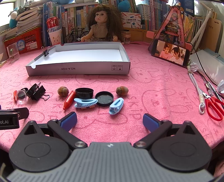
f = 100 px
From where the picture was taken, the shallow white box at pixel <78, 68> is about 9.6in away.
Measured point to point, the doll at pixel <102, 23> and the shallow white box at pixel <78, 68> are 13.3in apart.
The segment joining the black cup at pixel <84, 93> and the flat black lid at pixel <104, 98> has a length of 1.5in.
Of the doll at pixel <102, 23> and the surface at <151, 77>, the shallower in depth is the surface at <151, 77>.
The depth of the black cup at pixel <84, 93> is 7.0in.
